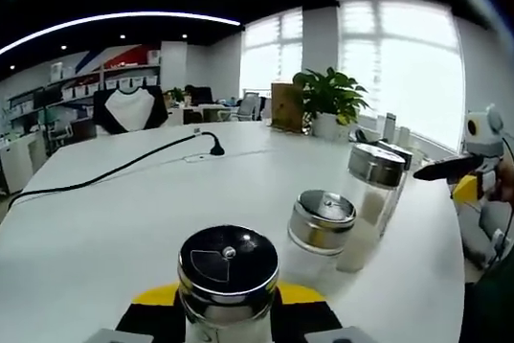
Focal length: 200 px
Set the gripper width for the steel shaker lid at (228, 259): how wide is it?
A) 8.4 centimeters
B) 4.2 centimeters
B
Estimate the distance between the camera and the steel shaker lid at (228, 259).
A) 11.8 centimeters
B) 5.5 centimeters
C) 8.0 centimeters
C
